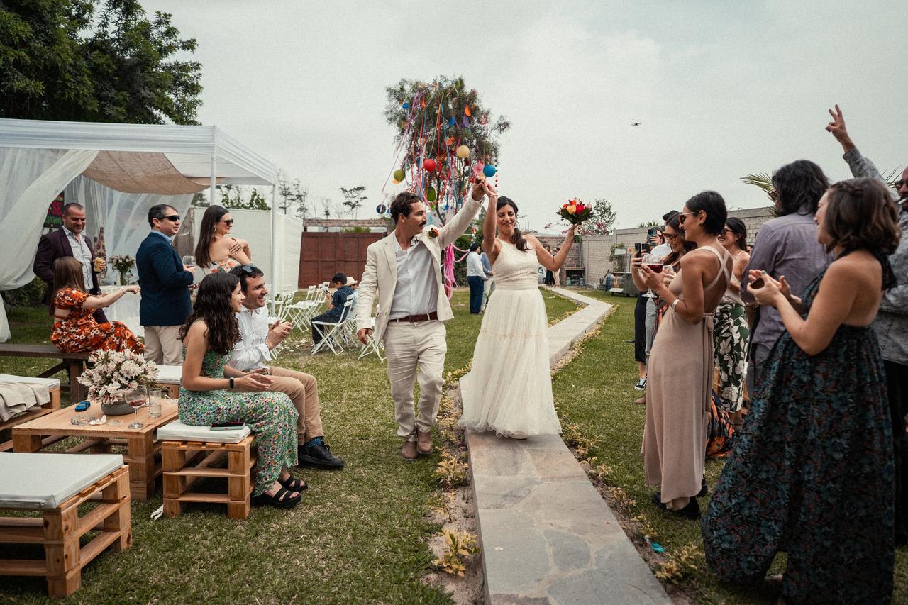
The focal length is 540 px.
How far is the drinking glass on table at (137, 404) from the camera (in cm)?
361.7
